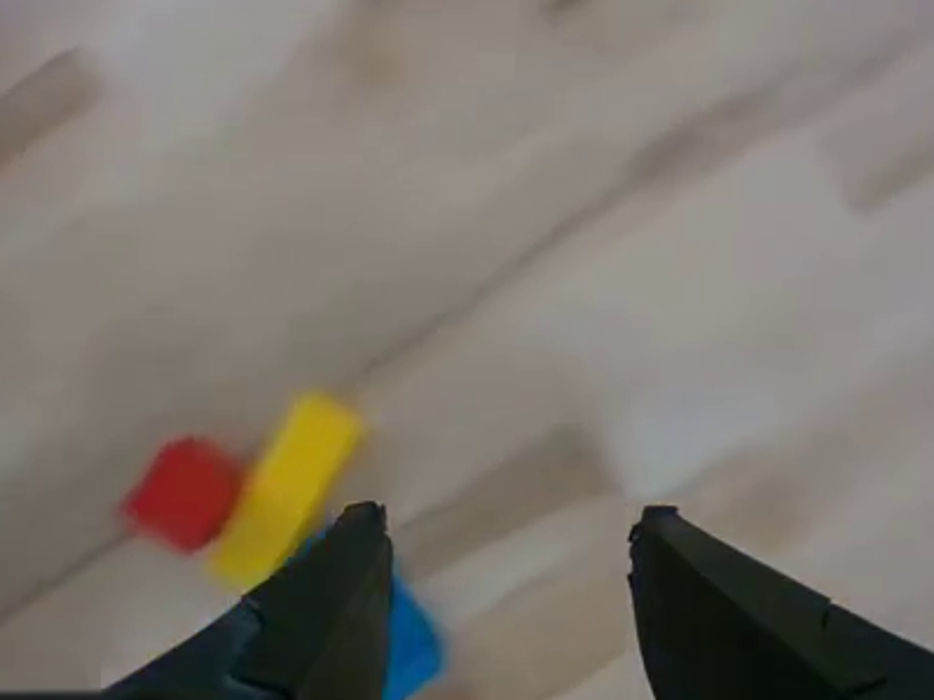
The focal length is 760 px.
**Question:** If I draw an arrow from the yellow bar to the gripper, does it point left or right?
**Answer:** right

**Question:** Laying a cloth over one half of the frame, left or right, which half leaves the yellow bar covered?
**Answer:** left

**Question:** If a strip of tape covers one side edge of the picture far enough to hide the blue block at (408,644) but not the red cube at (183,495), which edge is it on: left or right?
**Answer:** right

